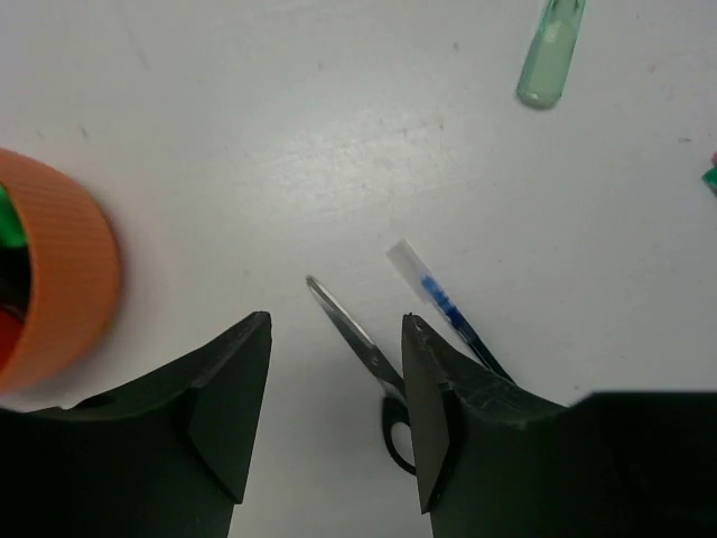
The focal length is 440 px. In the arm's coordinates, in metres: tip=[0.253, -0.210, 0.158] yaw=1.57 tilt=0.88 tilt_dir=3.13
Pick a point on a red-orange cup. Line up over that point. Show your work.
Red-orange cup: at (71, 241)
Spot straight below the gripper: (341, 296)
Error right in the image ≈ -0.145 m
Error up in the image ≈ 0.033 m
Image right, in the arm's axes = (cos(yaw), sin(yaw)) = (cos(1.57), sin(1.57)) = (0.001, 1.000)
Image up, in the arm's axes = (-sin(yaw), cos(yaw)) = (-1.000, 0.001)
Move = error right × image right + error up × image up = -0.145 × (0.001, 1.000) + 0.033 × (-1.000, 0.001) = (-0.033, -0.145) m
Target = tip + move = (0.253, -0.210) + (-0.033, -0.145) = (0.220, -0.355) m
Length of the move = √((-0.033)² + (-0.145)²) = 0.149 m
Lined up before moving (within 0.02 m)? 0.149 ≥ 0.02, so no
